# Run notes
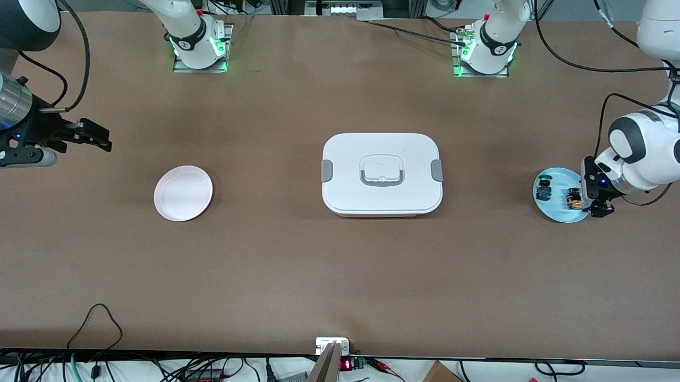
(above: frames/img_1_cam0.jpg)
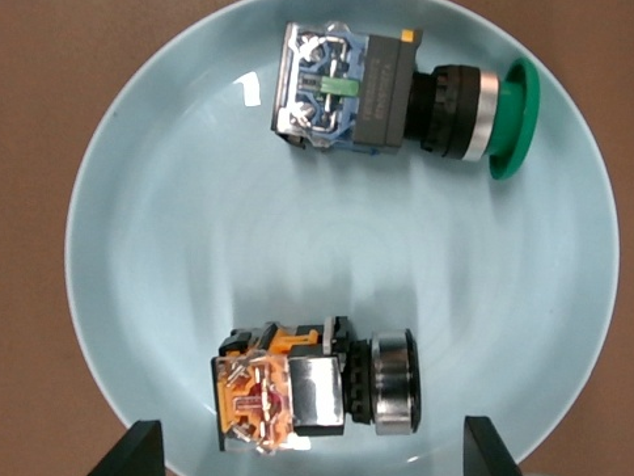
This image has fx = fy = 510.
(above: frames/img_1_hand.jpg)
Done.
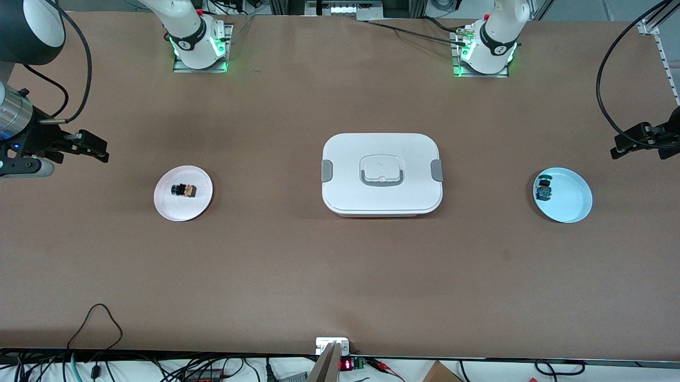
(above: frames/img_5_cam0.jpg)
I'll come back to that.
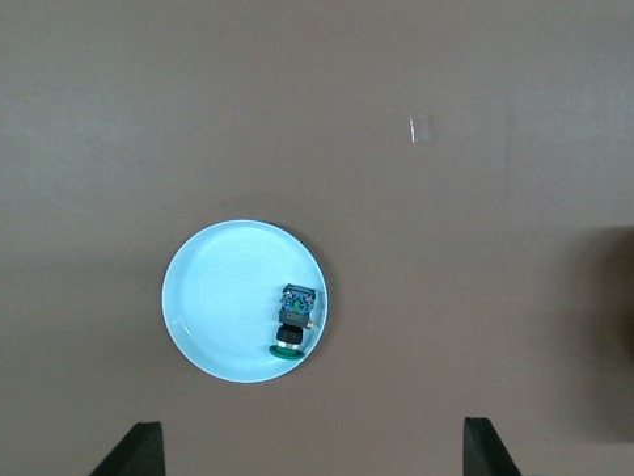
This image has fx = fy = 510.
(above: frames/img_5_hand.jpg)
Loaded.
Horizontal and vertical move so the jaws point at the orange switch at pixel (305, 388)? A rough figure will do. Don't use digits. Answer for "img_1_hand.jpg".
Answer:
three millimetres to the left, sixteen millimetres up
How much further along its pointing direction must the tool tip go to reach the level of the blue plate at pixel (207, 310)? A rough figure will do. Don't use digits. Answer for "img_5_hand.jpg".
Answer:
four hundred fifteen millimetres
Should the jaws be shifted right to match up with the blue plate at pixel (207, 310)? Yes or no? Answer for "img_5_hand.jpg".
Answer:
no
